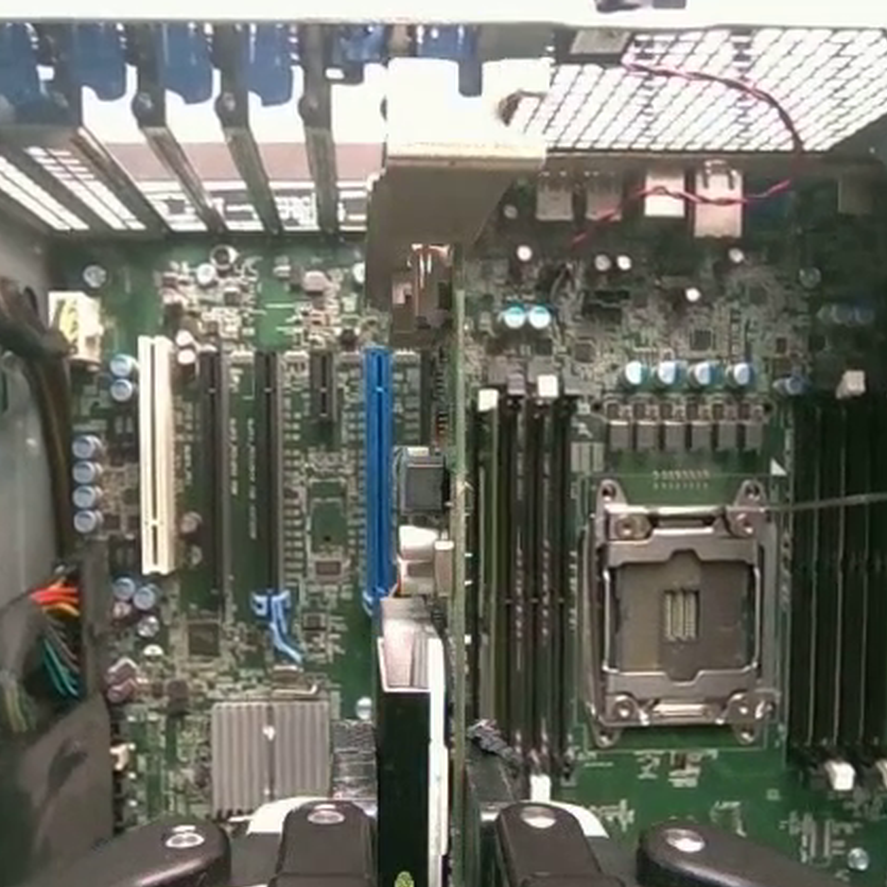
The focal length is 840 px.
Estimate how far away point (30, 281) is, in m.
0.294
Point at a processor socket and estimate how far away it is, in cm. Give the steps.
Position in the image: (680, 635)
Edge pixels: (679, 506), (679, 724)
Size in the image = 724 − 506 = 218 px
Real size ≈ 8.4 cm
Depth = focal length × real size / size in the image = 840 × 8.4 / 218 = 32.4 cm
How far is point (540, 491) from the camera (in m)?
0.314
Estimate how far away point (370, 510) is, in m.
0.310
